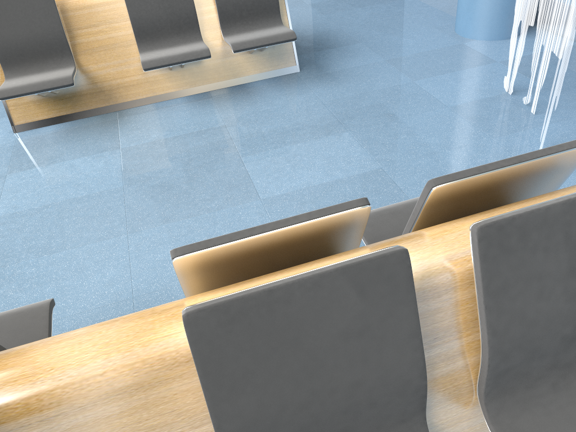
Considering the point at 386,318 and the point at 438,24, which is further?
the point at 438,24

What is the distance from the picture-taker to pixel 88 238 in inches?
104

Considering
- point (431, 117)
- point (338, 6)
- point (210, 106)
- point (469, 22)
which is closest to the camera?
point (431, 117)

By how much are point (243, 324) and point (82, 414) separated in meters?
0.39

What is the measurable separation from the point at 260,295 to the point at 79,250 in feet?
6.19

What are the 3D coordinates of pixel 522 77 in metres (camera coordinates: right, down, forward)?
(1.73, -1.02, 3.68)

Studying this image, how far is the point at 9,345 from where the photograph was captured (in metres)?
1.60

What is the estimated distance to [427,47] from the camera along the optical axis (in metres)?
4.32

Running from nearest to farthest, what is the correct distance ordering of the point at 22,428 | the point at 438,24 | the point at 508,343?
the point at 22,428 → the point at 508,343 → the point at 438,24

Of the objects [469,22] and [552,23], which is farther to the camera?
[469,22]

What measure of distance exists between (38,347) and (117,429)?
25cm

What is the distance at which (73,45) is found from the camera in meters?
3.71

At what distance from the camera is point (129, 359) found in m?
1.05

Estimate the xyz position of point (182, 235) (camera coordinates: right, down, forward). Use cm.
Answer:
(-55, 10, 260)

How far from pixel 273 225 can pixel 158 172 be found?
2112mm

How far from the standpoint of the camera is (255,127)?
11.3 feet

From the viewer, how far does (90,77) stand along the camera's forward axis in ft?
12.4

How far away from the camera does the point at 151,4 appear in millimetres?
3697

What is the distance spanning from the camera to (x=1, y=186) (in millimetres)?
3166

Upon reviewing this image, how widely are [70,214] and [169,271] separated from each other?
2.82 ft

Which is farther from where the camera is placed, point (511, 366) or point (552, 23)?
point (552, 23)

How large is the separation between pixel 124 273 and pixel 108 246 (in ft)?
0.83

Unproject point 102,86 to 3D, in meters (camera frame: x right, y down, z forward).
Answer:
(-1.43, -0.99, 3.83)
